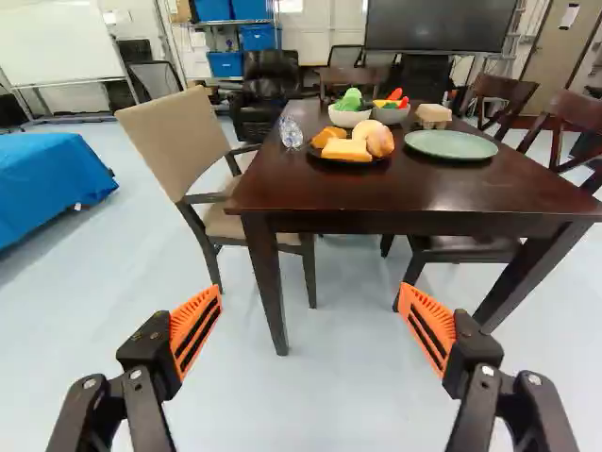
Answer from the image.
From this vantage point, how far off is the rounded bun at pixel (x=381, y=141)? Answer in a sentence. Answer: From the viewpoint of this photo, the rounded bun at pixel (x=381, y=141) is 58.2 centimeters away.
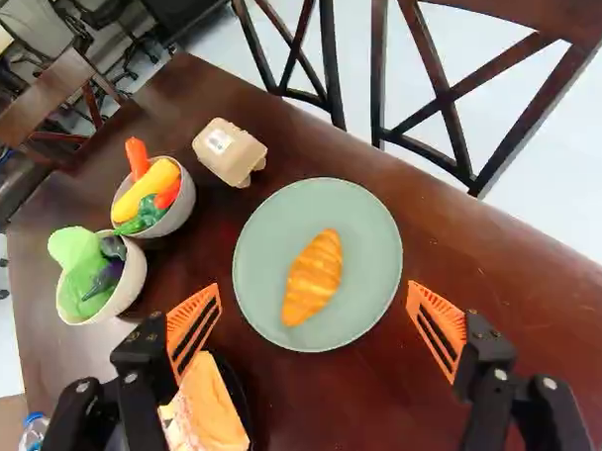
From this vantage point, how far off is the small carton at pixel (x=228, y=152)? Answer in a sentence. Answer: From the viewpoint of this photo, the small carton at pixel (x=228, y=152) is 41.6 centimeters away.
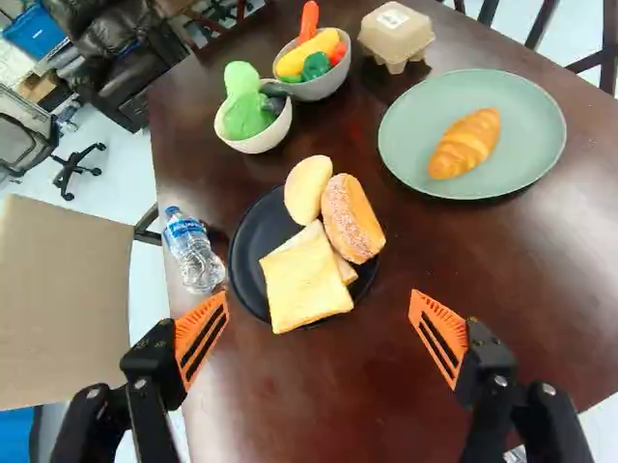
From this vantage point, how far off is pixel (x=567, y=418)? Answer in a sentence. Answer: From the viewpoint of this photo, pixel (x=567, y=418) is 8.3 centimeters away.
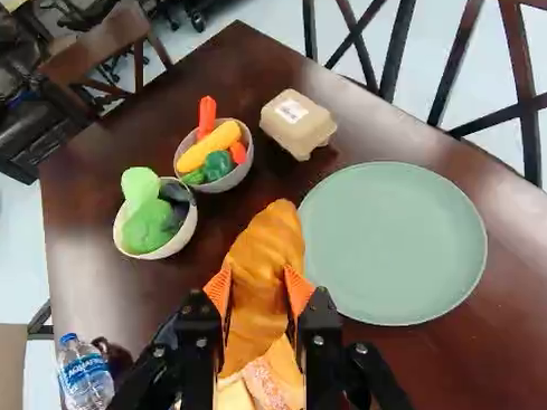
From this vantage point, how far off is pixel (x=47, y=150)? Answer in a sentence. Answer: From the viewpoint of this photo, pixel (x=47, y=150) is 197.2 centimeters away.
